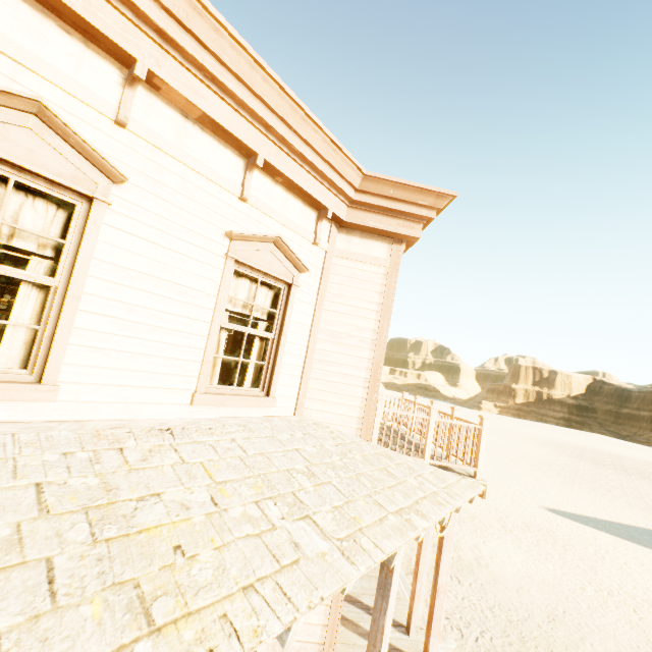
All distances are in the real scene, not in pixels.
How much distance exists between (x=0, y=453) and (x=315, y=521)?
7.92 ft

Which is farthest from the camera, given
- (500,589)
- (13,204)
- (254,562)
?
(500,589)

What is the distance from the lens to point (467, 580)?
858 centimetres

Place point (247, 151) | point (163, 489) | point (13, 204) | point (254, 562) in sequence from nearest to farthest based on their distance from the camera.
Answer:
point (254, 562)
point (163, 489)
point (13, 204)
point (247, 151)

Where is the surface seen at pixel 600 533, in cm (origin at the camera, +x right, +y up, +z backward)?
(1171, -884, -1390)

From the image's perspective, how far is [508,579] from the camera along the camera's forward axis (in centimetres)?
901

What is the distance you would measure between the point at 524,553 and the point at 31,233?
1457 cm

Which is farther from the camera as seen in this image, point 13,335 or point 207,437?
point 207,437

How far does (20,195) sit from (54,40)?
50.7 inches

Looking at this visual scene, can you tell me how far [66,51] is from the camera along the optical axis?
273cm

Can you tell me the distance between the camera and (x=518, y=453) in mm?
30766

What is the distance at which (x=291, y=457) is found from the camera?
12.4ft

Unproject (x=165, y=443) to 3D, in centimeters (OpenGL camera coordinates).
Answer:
(-154, -113, -313)

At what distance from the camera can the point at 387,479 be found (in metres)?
4.23

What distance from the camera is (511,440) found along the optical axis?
39.9m

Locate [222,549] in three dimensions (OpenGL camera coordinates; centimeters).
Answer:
(-70, -152, -222)

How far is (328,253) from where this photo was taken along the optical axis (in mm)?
5402

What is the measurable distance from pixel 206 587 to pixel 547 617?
9.81 m

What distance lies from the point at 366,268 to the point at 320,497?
362 centimetres

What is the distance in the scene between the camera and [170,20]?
2.99 meters

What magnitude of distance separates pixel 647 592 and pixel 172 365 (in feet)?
48.7

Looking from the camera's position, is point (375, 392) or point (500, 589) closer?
point (375, 392)

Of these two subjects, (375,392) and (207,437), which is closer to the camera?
(207,437)
